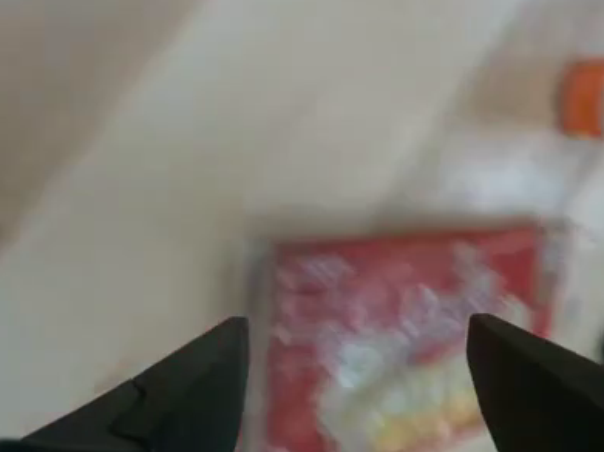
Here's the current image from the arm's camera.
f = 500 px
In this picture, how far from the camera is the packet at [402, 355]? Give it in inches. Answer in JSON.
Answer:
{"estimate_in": 7.5}
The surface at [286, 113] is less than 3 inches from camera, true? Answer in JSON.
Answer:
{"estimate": false}
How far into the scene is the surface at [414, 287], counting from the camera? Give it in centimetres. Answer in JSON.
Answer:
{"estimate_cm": 18.2}
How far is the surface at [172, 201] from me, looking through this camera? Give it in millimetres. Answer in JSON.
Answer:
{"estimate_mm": 144}
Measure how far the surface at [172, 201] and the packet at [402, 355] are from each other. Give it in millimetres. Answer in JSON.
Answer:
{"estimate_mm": 105}
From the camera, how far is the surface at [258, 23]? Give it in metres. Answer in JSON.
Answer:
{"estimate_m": 0.143}
